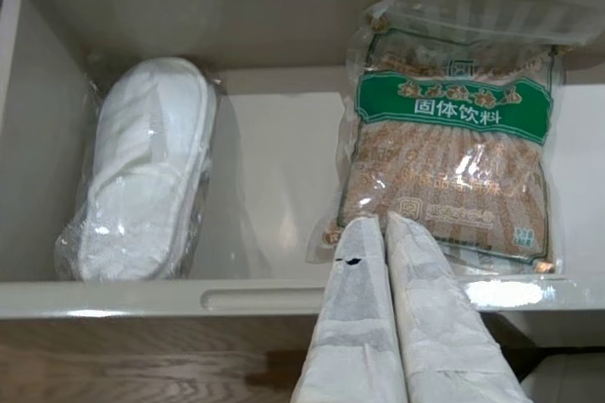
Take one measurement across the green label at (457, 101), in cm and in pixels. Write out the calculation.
Physical span ≈ 18.9 cm
Edge pixels: (357, 89), (549, 113)
Apparent span = √((549 - 357)² + (113 - 89)²) = 193 px
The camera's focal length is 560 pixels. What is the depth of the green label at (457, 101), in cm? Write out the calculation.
Depth = focal length · physical span / apparent span = 560 · 18.9 / 193 = 54.8 cm
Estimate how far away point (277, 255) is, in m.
0.55
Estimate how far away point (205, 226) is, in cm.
55.9
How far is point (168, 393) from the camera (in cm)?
89.9
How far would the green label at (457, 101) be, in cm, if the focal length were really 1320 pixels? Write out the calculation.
Depth = focal length · physical span / apparent span = 1320 · 18.9 / 193 = 129.3 cm
